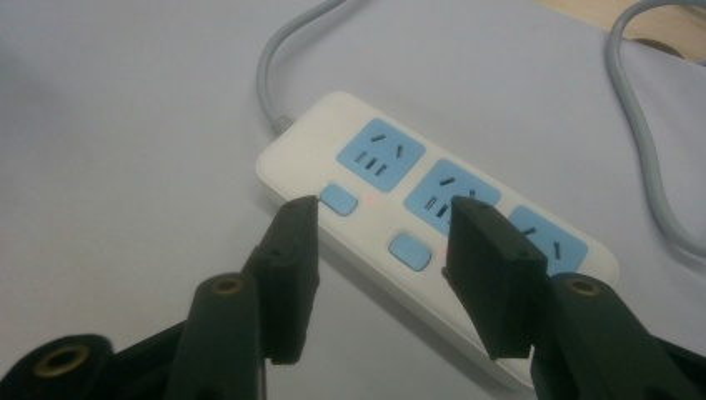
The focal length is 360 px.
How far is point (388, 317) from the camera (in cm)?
17.6
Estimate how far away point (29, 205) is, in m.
0.218
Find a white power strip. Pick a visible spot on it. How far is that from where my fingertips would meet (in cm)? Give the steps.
Where the fingertips would meet: pixel (381, 221), depth ≈ 11.2 cm
White power strip: pixel (348, 157), depth ≈ 18.5 cm
Ahead = object depth - fingertip depth = 18.5 - 11.2 = 7.3 cm
Right of the fingertips ≈ -1.1 cm
Down from the fingertips ≈ -2.8 cm
Total distance = sqrt(ahead^2 + right^2 + down^2) = sqrt(7.3^2 + (-1.1)^2 + (-2.8)^2) = 7.9 cm
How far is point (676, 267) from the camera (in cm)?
17.9
